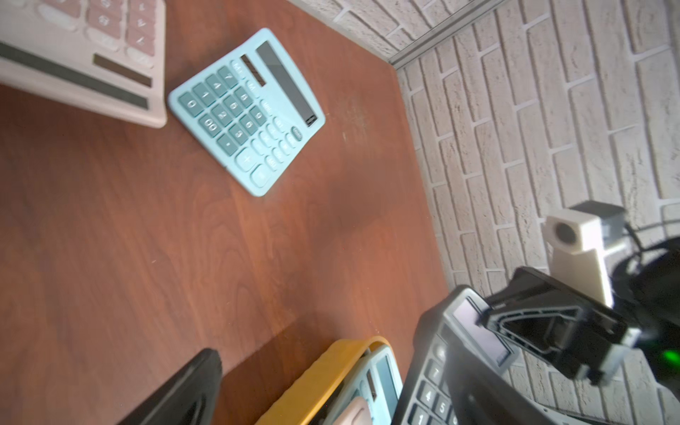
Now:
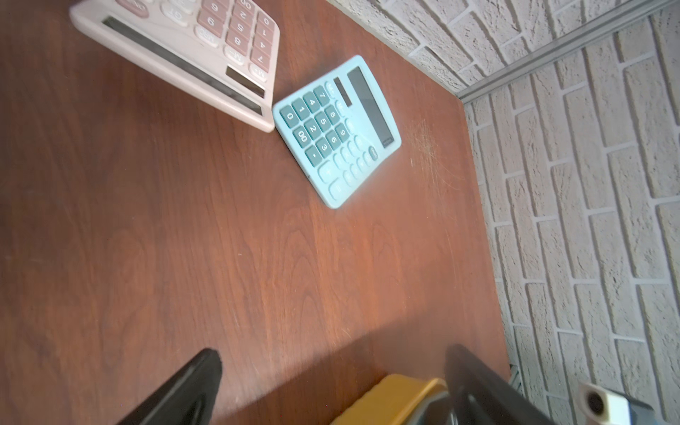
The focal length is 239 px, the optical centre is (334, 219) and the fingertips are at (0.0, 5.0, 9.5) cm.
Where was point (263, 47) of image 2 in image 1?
[143, 26]
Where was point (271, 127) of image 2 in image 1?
[161, 121]
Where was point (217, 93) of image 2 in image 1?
[79, 89]
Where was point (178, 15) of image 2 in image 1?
out of view
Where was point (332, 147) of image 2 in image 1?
[248, 132]
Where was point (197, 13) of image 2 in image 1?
out of view
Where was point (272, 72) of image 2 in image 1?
[159, 55]
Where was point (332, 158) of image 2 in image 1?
[250, 144]
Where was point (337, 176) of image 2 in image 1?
[258, 162]
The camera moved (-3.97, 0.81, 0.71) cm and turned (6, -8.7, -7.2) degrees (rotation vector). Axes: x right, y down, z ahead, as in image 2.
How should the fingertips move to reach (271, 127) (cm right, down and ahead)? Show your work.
Match in image 1: (161, 121)
Lens distortion: small
Without the rotation = (161, 121) rotated by (-6, 8.7, 7.2) degrees = (226, 140)
Disparity in x = 226 - 271 = -45 px
Pixels from centre = 226 - 334 = -108 px
Depth = (focal length * move right - pixels from centre * move ahead) / disparity = (239 * (-3.97) - (-108) * 0.71) / (-45) = (-948.83 - (-76.68)) / (-45) = -872.15 / (-45) = 19.4 cm
Right of the camera: about -5.2 cm
Down from the camera: about -7.0 cm
Offset = (right, down, depth) - fingertips = (-5.2, -7.0, 19.4) - (0.0, 5.0, 9.5) = (-5.2, -12.0, 9.9) cm
Would closing now pinch that exact spot? no
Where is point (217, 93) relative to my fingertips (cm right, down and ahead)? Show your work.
Match in image 1: (79, 89)
Lens distortion: small
Without the rotation = (79, 89) rotated by (-6, 8.7, 7.2) degrees = (169, 110)
Disparity in x = 169 - 217 = -48 px
Pixels from centre = 169 - 334 = -165 px
Depth = (focal length * move right - pixels from centre * move ahead) / disparity = (239 * (-3.97) - (-165) * 0.71) / (-48) = (-948.83 - (-117.15)) / (-48) = -831.68 / (-48) = 17.3 cm
Right of the camera: about -8.5 cm
Down from the camera: about -8.6 cm
Offset = (right, down, depth) - fingertips = (-8.5, -8.6, 17.3) - (0.0, 5.0, 9.5) = (-8.5, -13.6, 7.8) cm
Would closing now pinch that exact spot? no
